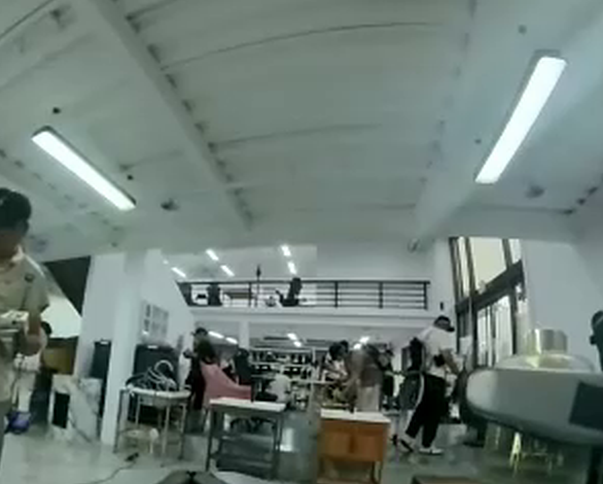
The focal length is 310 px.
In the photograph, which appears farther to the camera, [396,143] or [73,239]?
[73,239]

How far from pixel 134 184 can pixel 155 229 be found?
81.1cm

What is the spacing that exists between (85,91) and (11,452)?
300.4cm

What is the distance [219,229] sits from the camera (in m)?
3.480

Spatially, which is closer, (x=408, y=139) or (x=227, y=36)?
(x=227, y=36)

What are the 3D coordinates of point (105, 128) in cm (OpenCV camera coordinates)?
(-138.0, -94.0, 205.9)

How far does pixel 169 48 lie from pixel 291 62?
2.234 feet

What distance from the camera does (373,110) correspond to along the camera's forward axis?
7.221 feet

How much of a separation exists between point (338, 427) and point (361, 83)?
8.481ft

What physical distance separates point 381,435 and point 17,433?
11.854 ft

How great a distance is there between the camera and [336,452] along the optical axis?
242.2cm

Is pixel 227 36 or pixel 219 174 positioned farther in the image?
pixel 219 174

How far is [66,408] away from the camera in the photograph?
2220 mm

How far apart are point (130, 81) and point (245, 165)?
1175mm

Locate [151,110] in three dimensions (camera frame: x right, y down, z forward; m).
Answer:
(-0.959, -0.964, 1.994)

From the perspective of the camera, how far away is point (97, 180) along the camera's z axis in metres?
2.124

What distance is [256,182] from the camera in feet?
9.354

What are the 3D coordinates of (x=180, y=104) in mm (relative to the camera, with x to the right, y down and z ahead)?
(-726, -937, 1940)

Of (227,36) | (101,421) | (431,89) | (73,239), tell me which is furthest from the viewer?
(73,239)

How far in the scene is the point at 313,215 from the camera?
11.583 feet

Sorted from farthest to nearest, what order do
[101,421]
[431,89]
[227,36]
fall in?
1. [101,421]
2. [431,89]
3. [227,36]

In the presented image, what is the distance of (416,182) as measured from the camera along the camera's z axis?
9.713 feet

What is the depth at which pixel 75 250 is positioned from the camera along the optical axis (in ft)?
11.023
